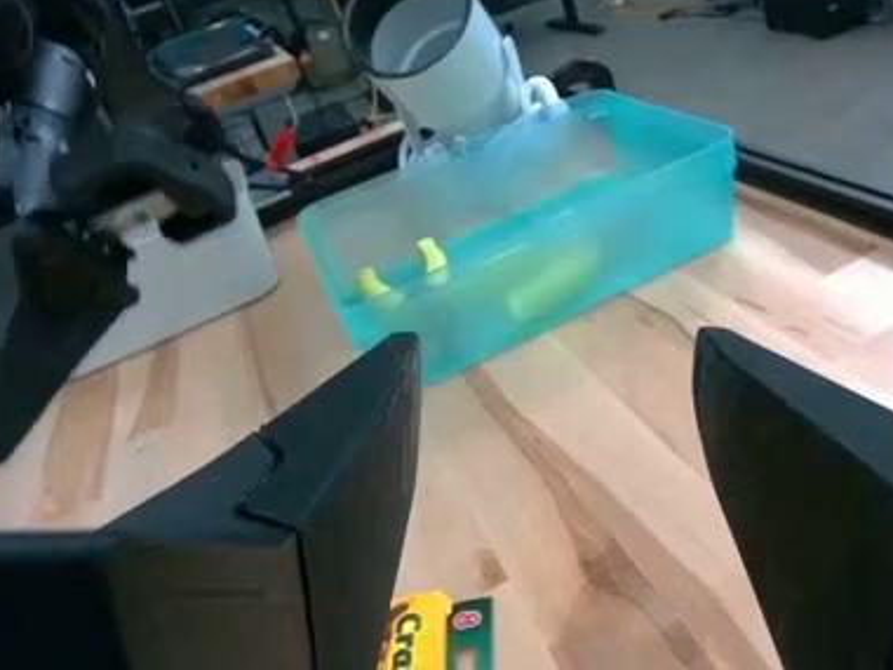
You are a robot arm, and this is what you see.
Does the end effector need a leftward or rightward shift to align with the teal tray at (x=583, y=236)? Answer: right
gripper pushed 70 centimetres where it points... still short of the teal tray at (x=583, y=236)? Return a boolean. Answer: false
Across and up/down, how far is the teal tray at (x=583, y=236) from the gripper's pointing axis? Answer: 3.6 centimetres to the right and 9.1 centimetres down
